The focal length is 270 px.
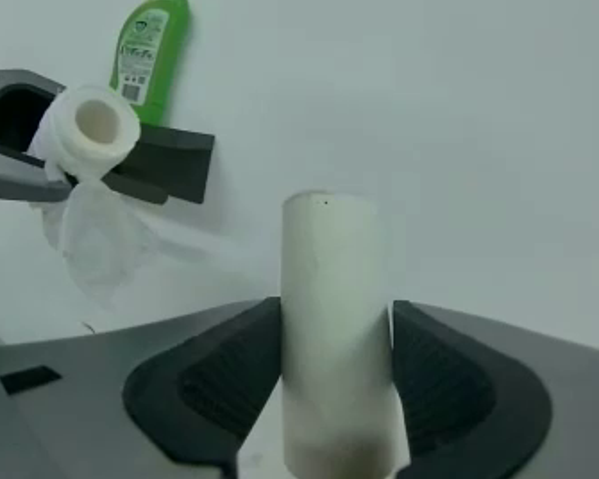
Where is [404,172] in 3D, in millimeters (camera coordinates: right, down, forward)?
(133, -81, 317)

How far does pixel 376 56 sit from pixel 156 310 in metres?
0.509

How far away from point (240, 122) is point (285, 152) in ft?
0.241

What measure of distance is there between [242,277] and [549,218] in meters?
0.459

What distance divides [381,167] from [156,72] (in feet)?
1.063

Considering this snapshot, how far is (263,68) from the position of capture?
0.998 ft

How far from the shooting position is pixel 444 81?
0.272 metres

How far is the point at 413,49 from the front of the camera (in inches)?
10.47

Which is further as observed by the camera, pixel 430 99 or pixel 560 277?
pixel 560 277

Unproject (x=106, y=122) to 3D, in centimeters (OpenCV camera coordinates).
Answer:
(-15.1, -8.0, 17.5)

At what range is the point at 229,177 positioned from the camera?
13.96 inches

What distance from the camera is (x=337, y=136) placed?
316 millimetres

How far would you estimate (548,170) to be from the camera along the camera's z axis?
28.3 cm

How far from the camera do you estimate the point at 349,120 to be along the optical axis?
0.308 m

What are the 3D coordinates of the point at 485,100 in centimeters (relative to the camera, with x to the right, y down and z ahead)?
(24.5, -17.2, 27.1)

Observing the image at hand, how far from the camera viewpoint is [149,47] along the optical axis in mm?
277

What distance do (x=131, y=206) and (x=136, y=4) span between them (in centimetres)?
32.5

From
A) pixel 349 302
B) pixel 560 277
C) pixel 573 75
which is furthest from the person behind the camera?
pixel 560 277

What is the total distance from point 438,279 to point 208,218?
33.1 cm

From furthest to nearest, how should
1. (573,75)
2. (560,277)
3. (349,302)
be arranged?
1. (560,277)
2. (573,75)
3. (349,302)

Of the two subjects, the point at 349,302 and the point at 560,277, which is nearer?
the point at 349,302

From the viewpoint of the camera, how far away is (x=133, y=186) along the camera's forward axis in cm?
29.4

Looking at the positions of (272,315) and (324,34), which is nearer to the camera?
(272,315)
